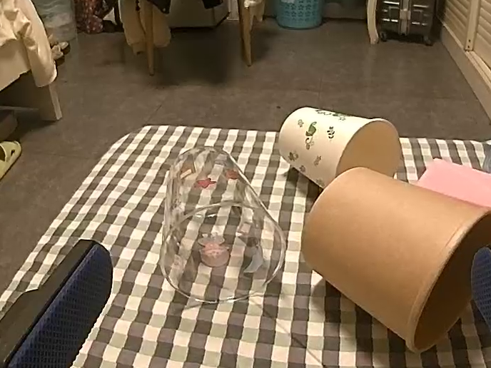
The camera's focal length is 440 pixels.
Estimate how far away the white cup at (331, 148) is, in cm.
35.8
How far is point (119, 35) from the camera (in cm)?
252.4
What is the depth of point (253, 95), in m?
1.769
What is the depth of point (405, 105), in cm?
170.0
